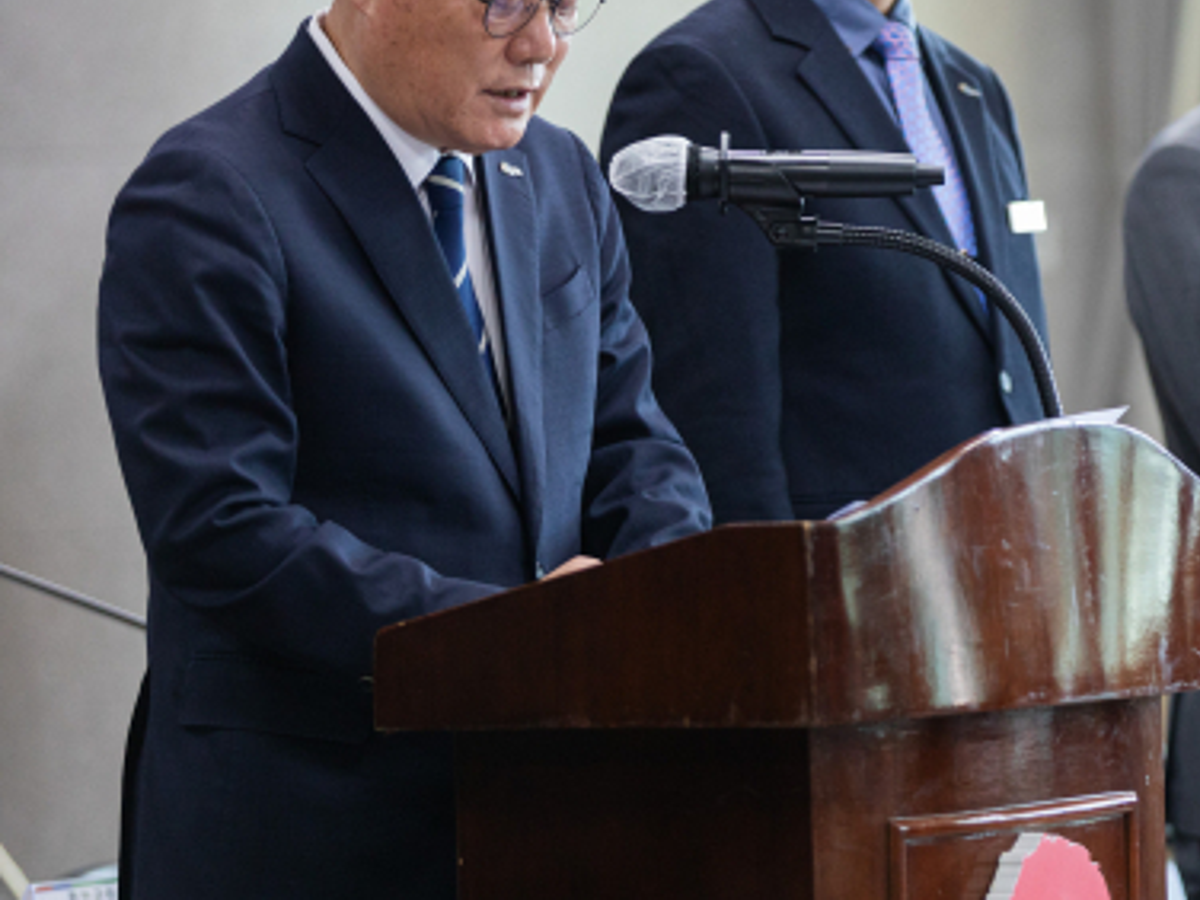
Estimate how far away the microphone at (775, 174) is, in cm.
369.6
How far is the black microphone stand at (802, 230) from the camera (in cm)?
370.3
